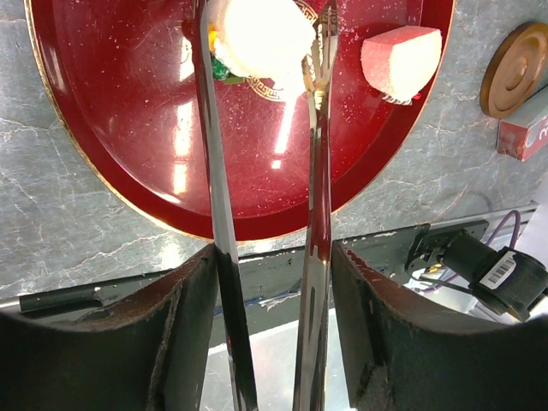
(1) Could you tell me how far apart the surface at column 14, row 157 and the surface at column 418, row 64 really are?
Solution: 29.0 cm.
(2) Which of these is closer to the viewer: the surface at column 455, row 147 or the surface at column 418, row 64?
Solution: The surface at column 418, row 64.
(3) Estimate how far from the lens the surface at column 14, row 157 is.
Solution: 19.4 cm.
(4) the depth at the surface at column 334, row 334?
Solution: 50.7 cm.
(5) Could you estimate how far the surface at column 152, row 260 is from the camera?
Solution: 27.9 cm.
